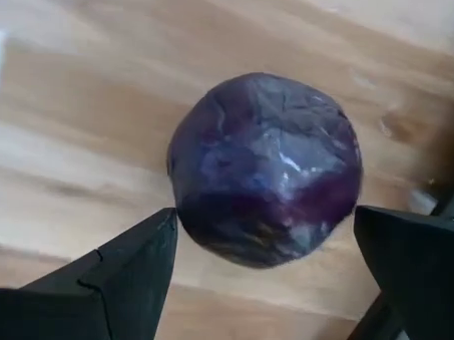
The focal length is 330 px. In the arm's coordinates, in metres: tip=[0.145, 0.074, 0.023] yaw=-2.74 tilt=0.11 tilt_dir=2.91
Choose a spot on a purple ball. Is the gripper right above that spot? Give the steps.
Purple ball: at (262, 168)
Going straight down, the gripper lands at: (267, 219)
Error right in the picture ≈ -0.005 m
Error up in the picture ≈ 0.024 m
Picture right, in the arm's axes = (cos(yaw), sin(yaw)) = (cos(-2.74), sin(-2.74)) = (-0.920, -0.391)
Picture up, in the arm's axes = (-sin(yaw), cos(yaw)) = (0.391, -0.920)
Move = error right × picture right + error up × picture up = -0.005 × (-0.920, -0.391) + 0.024 × (0.391, -0.920) = (0.014, -0.020) m
New position = tip + move = (0.145, 0.074) + (0.014, -0.020) = (0.159, 0.054) m
Distance to move = √(0.014² + (-0.020)²) = 0.024 m
Lined up (within 0.02 m)? 0.024 ≥ 0.02, so no
